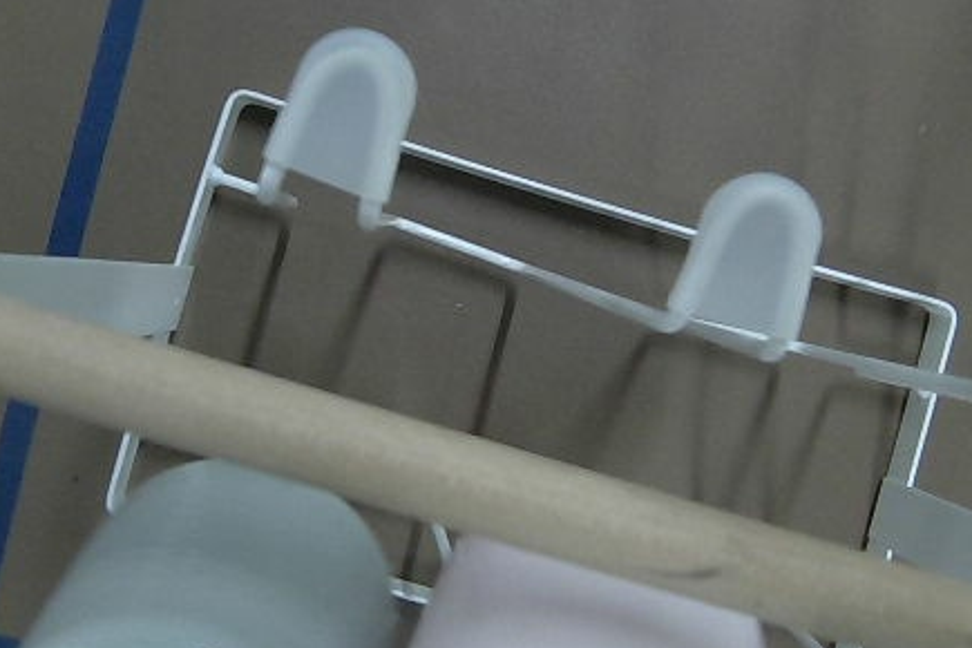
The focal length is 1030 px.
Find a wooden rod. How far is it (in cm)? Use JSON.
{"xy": [208, 407], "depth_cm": 14.5}
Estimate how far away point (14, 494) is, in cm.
31.4
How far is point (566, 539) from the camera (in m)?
0.147
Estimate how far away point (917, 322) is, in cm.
32.2
